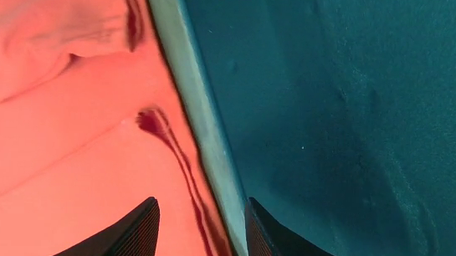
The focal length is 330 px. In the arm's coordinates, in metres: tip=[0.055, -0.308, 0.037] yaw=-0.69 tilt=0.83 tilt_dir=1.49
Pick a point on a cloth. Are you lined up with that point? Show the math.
Cloth: at (67, 130)
Where the gripper would land if lowered vertically: (229, 185)
Offset right in the image ≈ -0.127 m
Offset up in the image ≈ 0.020 m
Image right, in the arm's axes = (cos(yaw), sin(yaw)) = (cos(-0.69), sin(-0.69)) = (0.771, -0.637)
Image up, in the arm's axes = (-sin(yaw), cos(yaw)) = (0.637, 0.771)
Move = offset right × image right + offset up × image up = -0.127 × (0.771, -0.637) + 0.020 × (0.637, 0.771) = (-0.085, 0.096) m
Target = tip + move = (0.055, -0.308) + (-0.085, 0.096) = (-0.030, -0.212) m
Length of the move = √((-0.085)² + 0.096²) = 0.128 m
Lined up (within 0.02 m)? 0.128 ≥ 0.02, so no
